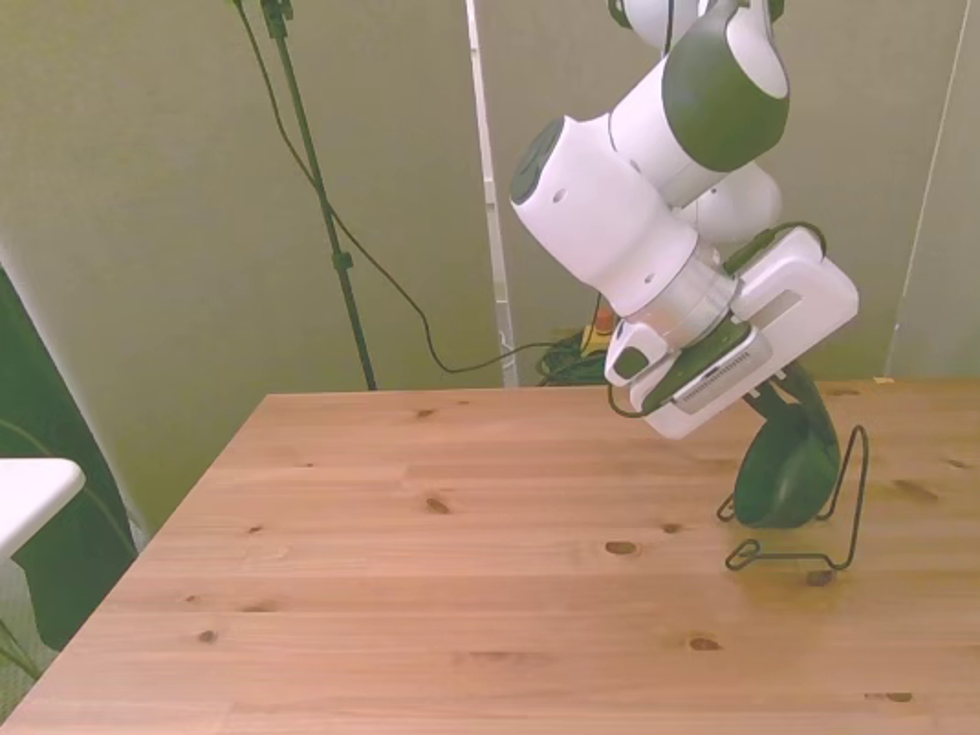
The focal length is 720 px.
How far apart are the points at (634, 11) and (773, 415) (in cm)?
39.8
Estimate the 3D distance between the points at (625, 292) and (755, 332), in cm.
10.9
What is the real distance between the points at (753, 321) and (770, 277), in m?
0.04
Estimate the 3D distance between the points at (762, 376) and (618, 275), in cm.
15.1
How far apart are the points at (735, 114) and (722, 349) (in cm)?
17.3
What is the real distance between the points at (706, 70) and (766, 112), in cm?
5.0
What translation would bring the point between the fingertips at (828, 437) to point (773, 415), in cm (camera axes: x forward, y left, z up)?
-2.0, 5.3, 1.9
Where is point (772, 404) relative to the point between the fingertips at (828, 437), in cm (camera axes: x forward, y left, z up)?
-2.7, 5.7, 2.8
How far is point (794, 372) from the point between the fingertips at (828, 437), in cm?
8.3
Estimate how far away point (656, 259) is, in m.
0.52
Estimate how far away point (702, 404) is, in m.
0.61
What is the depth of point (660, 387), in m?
0.61
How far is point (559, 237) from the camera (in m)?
0.51
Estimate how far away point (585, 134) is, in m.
0.50
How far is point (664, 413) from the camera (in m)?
0.62
